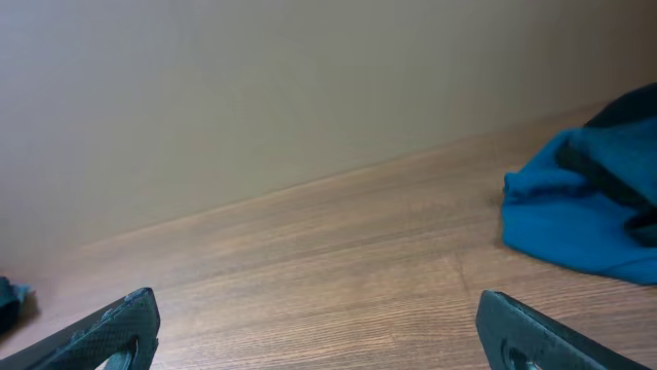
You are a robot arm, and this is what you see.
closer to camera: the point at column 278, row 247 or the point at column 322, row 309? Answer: the point at column 322, row 309
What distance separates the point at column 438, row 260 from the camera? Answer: approx. 0.356 metres
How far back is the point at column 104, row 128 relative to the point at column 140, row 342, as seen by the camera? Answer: approx. 0.529 metres
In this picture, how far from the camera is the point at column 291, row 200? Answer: approx. 0.595 metres
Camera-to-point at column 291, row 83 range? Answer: approx. 0.559 metres
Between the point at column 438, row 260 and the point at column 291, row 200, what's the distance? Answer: approx. 0.305 metres
